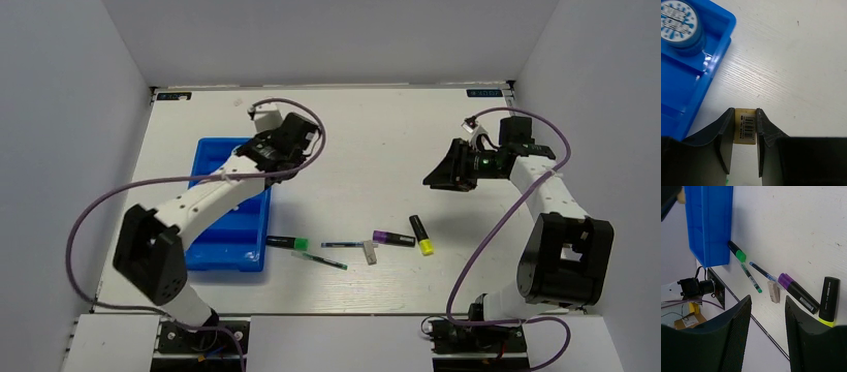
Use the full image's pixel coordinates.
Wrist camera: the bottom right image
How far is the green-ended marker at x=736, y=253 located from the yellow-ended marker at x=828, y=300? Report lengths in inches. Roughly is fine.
12
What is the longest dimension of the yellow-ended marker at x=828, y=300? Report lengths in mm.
75
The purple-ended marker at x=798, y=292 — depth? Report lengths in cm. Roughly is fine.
30
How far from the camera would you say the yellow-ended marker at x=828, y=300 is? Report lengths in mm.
248
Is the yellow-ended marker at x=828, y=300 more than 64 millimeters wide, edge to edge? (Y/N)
N.
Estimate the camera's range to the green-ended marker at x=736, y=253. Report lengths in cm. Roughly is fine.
46
